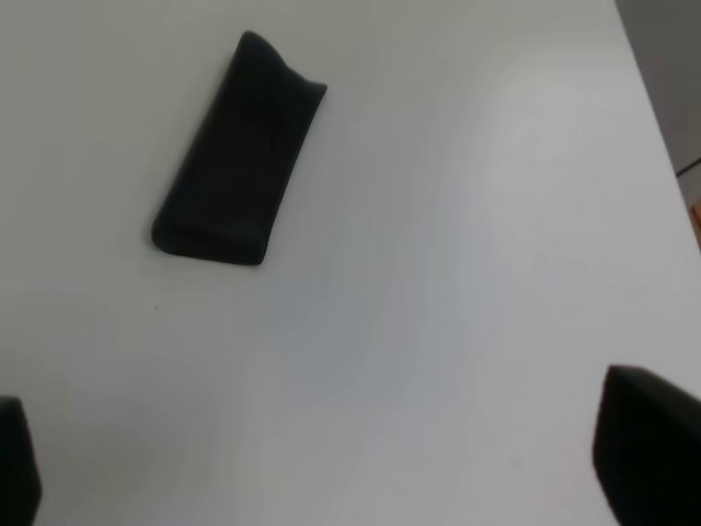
<question>dist the point at (295,266) to the point at (390,361) in cm? Number only.</question>
<answer>8.6</answer>
<question>dist the point at (106,114) to the point at (186,64) in cm? Number only.</question>
<answer>6.9</answer>
<question>dist the point at (286,449) to the point at (58,252) in cm? Number only.</question>
<answer>19.3</answer>
<question>Range to the point at (390,361) in cm? Number only.</question>
<answer>40.8</answer>
<question>Determine whether the point at (56,184) is located at a distance greater than 90 centimetres from the camera. (Y/N)</question>
<answer>N.</answer>
<question>Ranking the point at (286,449) and the point at (106,114) by distance from the camera, which comes out farther?</question>
<answer>point at (106,114)</answer>
<question>Say the depth of the point at (295,266). Give it in cm. Number only.</question>
<answer>43.1</answer>
